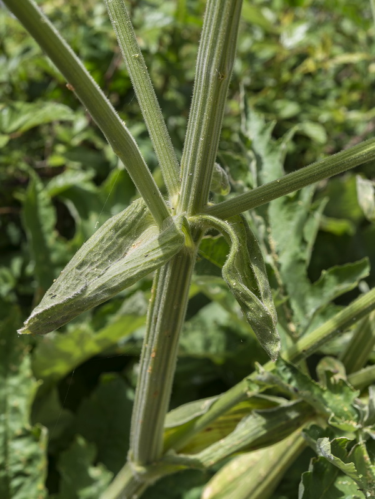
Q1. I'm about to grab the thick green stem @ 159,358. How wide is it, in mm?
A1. 14 millimetres

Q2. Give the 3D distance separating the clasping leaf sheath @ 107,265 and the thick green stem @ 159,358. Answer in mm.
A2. 74 millimetres

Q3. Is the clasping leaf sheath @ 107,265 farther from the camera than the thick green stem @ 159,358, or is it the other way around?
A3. the thick green stem

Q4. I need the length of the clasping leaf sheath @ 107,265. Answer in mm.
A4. 74 millimetres

